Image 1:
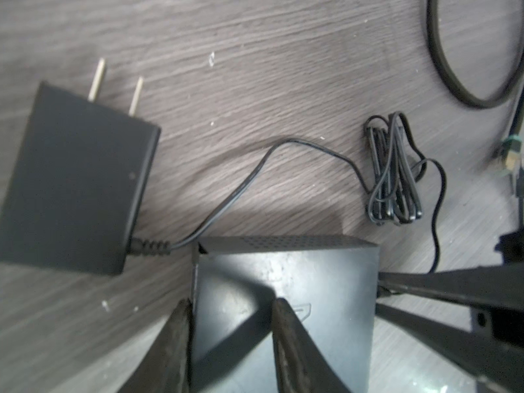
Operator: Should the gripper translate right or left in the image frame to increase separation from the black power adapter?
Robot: right
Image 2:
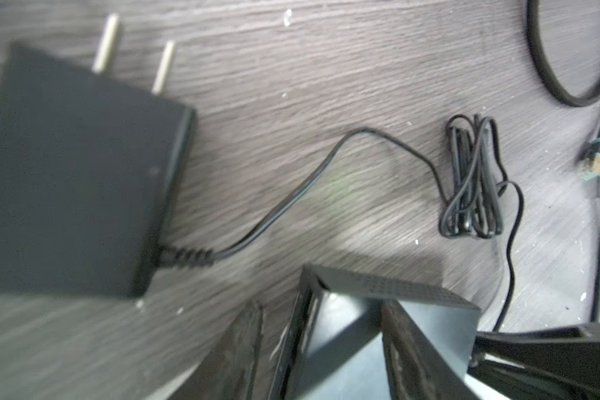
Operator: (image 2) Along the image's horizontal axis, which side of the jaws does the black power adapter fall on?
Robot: left
